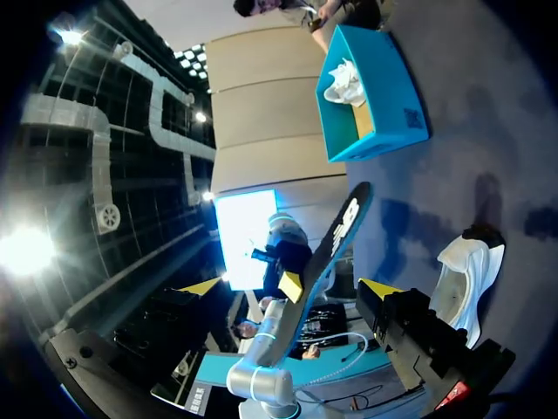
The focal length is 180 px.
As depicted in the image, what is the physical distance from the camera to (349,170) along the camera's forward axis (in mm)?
818

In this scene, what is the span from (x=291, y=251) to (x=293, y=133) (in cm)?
212.2

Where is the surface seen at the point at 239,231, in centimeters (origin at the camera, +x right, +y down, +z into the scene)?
(-54.2, 17.6, 184.4)

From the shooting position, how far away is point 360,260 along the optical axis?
0.843m

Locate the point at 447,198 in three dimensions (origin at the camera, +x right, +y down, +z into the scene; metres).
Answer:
(0.304, -0.031, 0.261)

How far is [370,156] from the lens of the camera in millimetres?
531

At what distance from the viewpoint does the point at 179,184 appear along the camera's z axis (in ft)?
14.044

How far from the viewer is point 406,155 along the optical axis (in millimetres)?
374

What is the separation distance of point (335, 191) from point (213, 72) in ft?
7.333

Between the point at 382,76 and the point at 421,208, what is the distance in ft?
1.000

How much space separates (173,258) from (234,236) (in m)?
3.182

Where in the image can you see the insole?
(338, 236)

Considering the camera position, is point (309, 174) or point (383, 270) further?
point (309, 174)

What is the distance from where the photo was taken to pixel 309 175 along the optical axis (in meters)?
1.895

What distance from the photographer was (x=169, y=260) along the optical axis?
12.050 ft

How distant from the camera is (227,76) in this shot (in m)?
1.777

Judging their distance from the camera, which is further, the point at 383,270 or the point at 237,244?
the point at 237,244

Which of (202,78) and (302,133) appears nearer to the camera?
(302,133)
